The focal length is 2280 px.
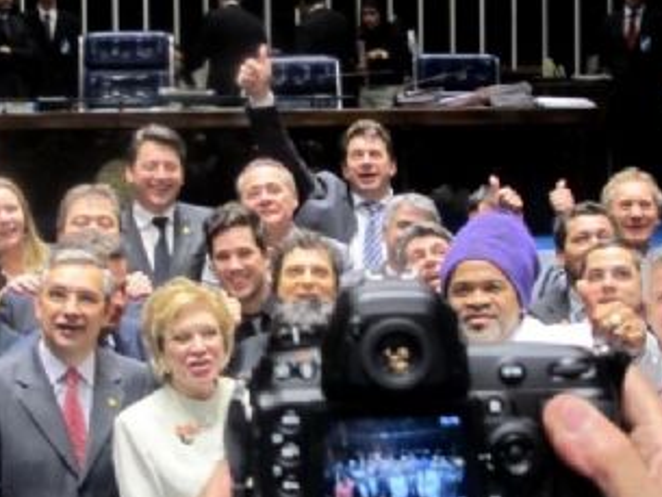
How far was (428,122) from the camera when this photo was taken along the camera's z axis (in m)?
9.83

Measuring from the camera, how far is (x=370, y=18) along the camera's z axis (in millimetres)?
11990

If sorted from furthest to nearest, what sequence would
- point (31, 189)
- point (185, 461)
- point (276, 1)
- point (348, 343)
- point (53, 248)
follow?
point (276, 1) > point (31, 189) > point (53, 248) > point (185, 461) > point (348, 343)

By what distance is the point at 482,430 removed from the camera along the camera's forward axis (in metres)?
1.92

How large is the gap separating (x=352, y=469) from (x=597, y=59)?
10546 millimetres

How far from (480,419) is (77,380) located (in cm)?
271

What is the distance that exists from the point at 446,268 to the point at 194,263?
6.39 feet

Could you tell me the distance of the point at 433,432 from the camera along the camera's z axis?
1.92 m

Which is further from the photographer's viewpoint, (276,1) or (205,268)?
(276,1)

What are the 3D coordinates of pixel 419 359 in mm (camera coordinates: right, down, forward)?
(74, 92, 1890)

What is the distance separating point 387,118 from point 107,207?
406cm

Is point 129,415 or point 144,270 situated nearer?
point 129,415

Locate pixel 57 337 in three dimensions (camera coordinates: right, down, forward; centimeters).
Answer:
(-54, 18, 451)

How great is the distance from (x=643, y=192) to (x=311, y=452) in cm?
423

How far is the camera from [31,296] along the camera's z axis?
5.27 m

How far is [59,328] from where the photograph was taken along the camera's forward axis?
4.51 m

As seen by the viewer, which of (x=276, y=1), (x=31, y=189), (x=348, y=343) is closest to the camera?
(x=348, y=343)

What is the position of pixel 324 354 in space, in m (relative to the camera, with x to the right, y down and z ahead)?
(-0.01, 0.09, 1.92)

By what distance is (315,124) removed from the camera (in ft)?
31.9

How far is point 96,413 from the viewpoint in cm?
451

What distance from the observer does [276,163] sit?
627cm

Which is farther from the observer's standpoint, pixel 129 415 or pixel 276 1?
pixel 276 1

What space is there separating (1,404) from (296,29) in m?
7.14
